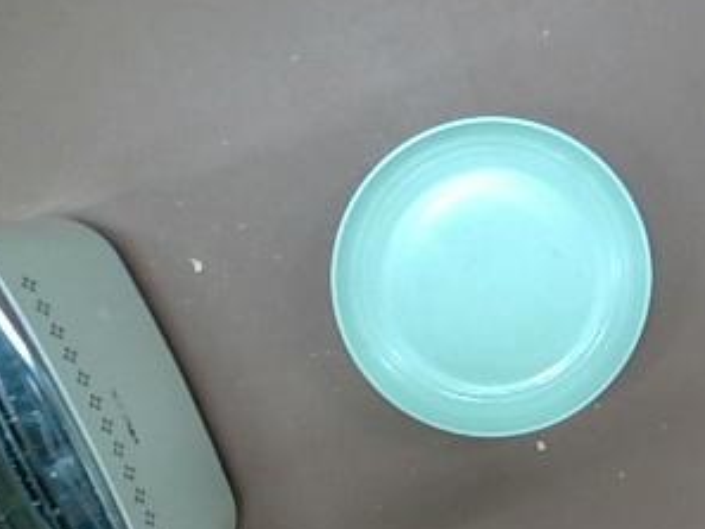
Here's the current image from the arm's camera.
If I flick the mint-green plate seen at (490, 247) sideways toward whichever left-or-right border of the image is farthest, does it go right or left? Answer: Left.
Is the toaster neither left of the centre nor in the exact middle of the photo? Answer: No.
